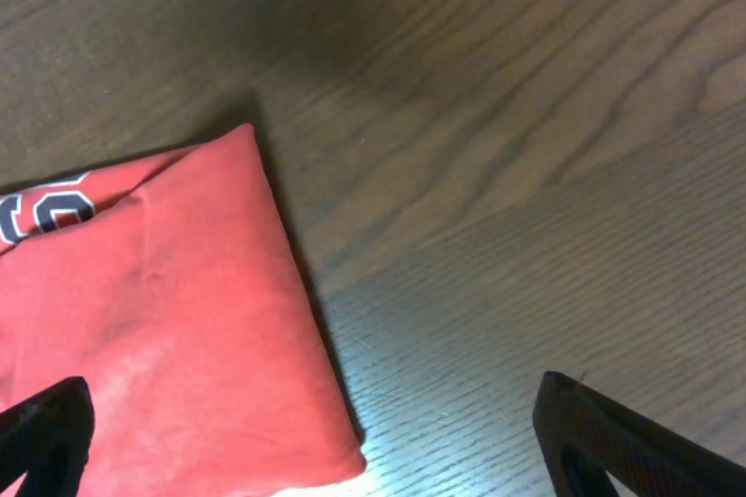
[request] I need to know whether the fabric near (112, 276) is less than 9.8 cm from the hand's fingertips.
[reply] No.
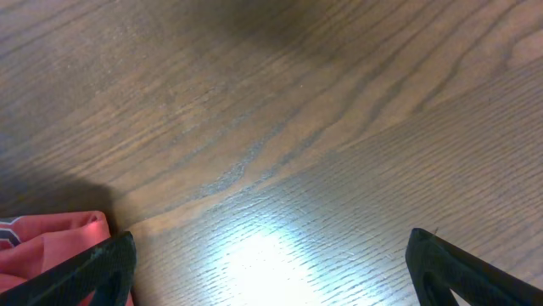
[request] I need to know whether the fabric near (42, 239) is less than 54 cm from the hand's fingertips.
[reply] Yes.
